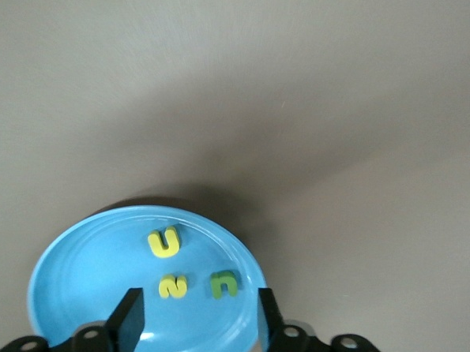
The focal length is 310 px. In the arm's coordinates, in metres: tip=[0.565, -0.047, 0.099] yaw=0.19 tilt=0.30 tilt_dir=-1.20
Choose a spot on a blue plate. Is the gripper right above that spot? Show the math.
Blue plate: at (197, 332)
Where the gripper would land: (200, 223)
Offset right in the image ≈ -0.009 m
Offset up in the image ≈ -0.127 m
Image right, in the arm's axes = (cos(yaw), sin(yaw)) = (cos(0.19), sin(0.19)) = (0.982, 0.189)
Image up, in the arm's axes = (-sin(yaw), cos(yaw)) = (-0.189, 0.982)
Move = offset right × image right + offset up × image up = -0.009 × (0.982, 0.189) + (-0.127) × (-0.189, 0.982) = (0.015, -0.126) m
Target = tip + move = (0.565, -0.047) + (0.015, -0.126) = (0.580, -0.173) m
Distance to move = √(0.015² + (-0.126)²) = 0.127 m
Lined up (within 0.02 m)? 0.127 ≥ 0.02, so no
